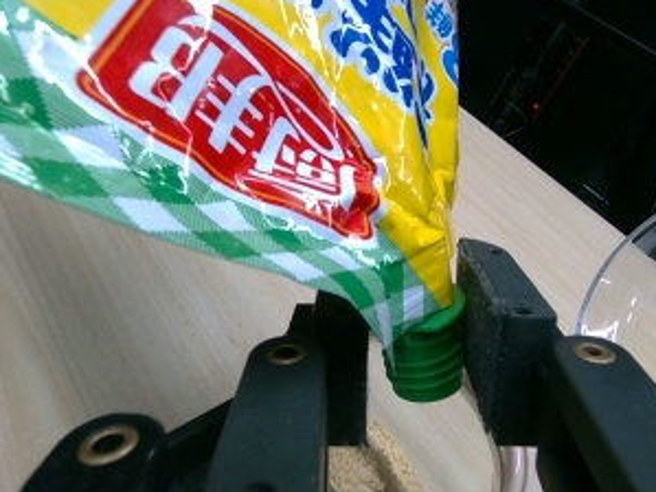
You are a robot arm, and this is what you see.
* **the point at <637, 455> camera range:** 5.1 cm.
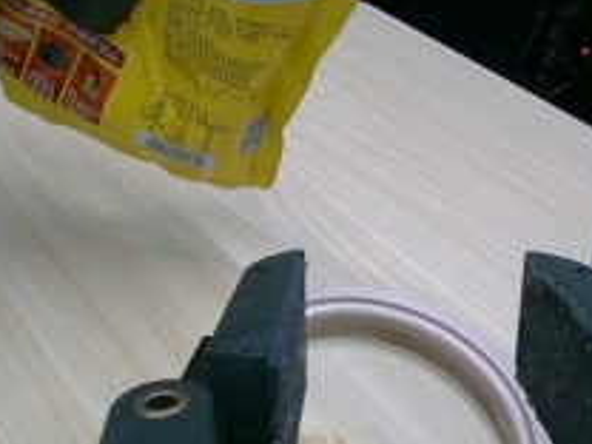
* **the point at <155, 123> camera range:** 26.5 cm.
